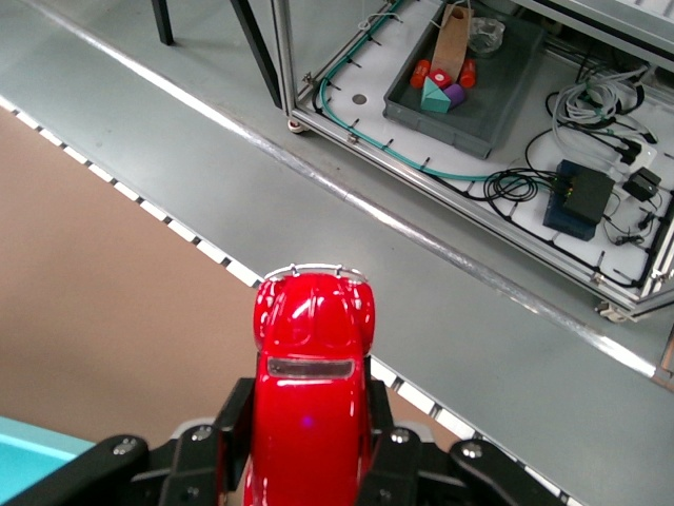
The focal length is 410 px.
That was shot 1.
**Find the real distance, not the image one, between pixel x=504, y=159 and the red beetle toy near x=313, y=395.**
1.258 m

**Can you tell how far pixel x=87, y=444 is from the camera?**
0.319 m

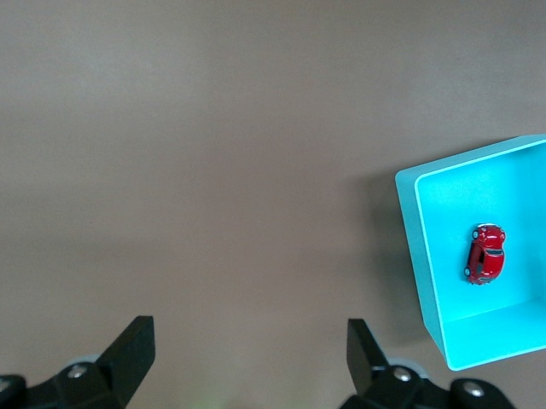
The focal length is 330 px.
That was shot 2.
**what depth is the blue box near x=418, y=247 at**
0.510 m

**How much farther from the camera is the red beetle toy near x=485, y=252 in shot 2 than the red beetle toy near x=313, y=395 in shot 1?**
0.409 m

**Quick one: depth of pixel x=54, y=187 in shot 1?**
0.429 m

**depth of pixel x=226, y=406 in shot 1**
0.135 m

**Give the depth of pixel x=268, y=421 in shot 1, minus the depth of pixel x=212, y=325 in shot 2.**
-0.467 m

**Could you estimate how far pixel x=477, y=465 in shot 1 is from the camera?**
0.102 m

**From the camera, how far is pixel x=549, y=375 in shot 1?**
1.087 m

